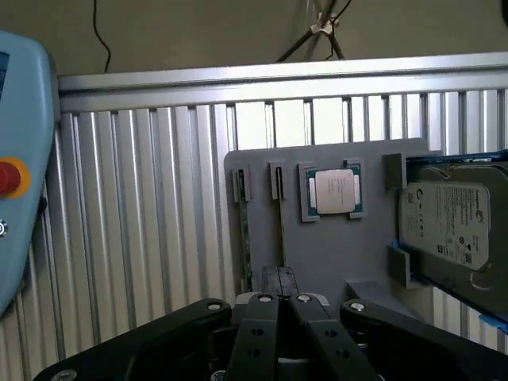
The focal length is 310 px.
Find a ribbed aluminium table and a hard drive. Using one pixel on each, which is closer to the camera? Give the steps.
Ribbed aluminium table: at (144, 239), depth: about 33.2 cm
Hard drive: at (452, 223), depth: about 23.1 cm
Comparison: 23.1 < 33.2
Answer: hard drive
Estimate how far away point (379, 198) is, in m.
0.319
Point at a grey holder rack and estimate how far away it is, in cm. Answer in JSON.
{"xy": [333, 254], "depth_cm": 32.3}
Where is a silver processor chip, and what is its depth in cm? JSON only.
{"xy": [333, 193], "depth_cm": 30.4}
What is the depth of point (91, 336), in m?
0.339
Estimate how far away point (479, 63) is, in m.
0.319
